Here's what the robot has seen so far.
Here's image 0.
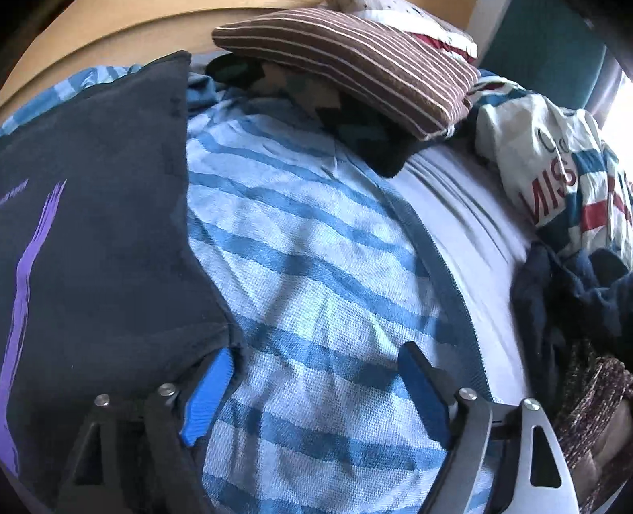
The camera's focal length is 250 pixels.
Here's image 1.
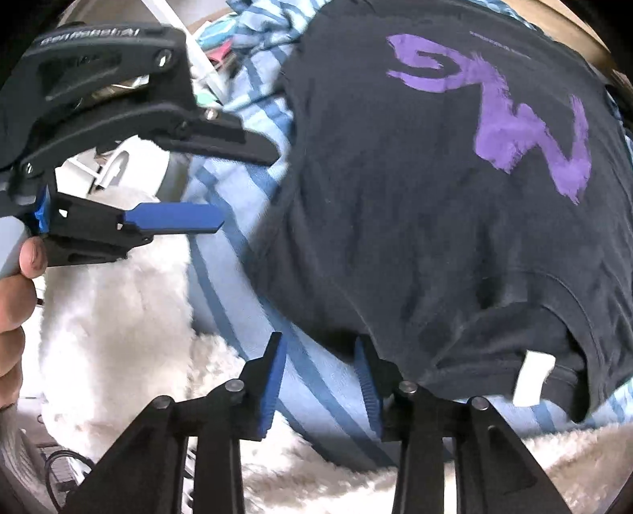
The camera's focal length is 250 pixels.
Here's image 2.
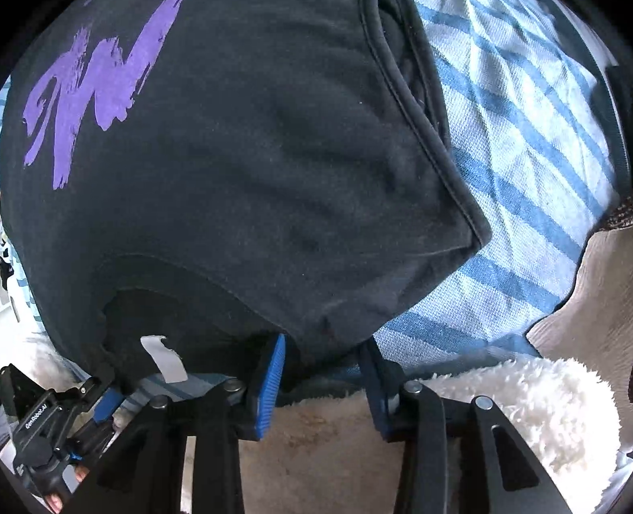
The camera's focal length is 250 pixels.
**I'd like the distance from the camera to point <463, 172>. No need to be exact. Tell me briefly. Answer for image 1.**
Roughly 6 inches from the viewpoint.

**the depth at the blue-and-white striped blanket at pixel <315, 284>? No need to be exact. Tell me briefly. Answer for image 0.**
It's roughly 6 inches from the lens.

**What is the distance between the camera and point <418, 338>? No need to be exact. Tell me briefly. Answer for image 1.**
It's 5 inches away.

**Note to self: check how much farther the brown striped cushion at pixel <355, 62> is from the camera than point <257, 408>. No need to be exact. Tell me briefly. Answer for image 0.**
By about 2 inches.

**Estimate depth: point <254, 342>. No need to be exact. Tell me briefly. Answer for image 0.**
I'd estimate 5 inches.

